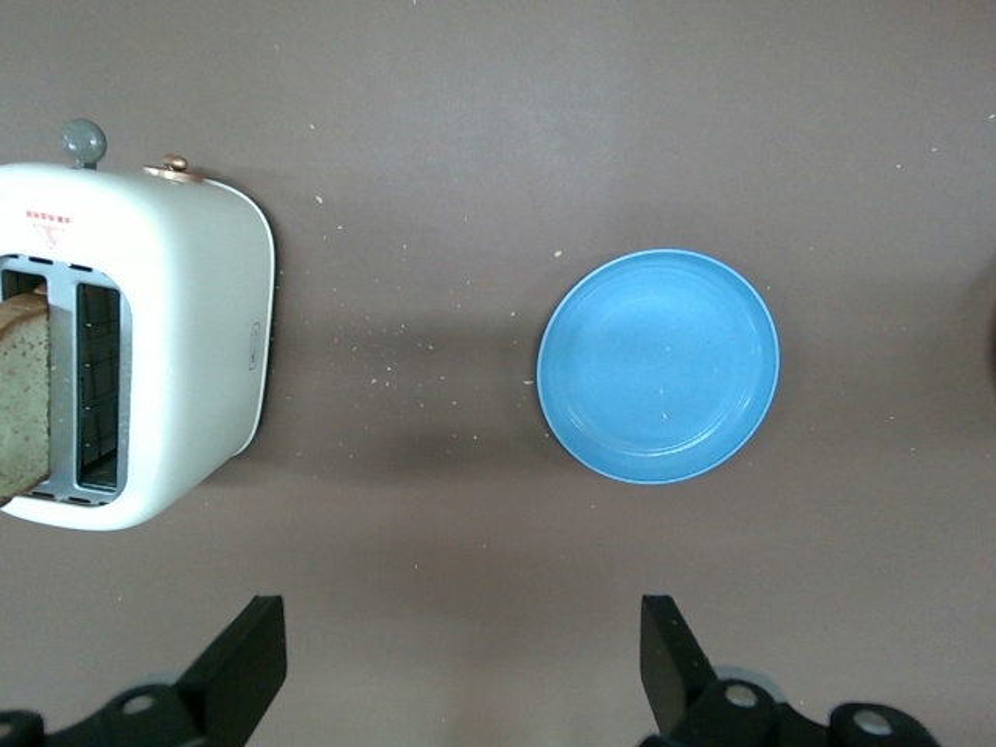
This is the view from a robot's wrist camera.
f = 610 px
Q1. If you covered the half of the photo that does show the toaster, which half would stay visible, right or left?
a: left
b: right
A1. b

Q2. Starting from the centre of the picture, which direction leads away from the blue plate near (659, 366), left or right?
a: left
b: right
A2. a

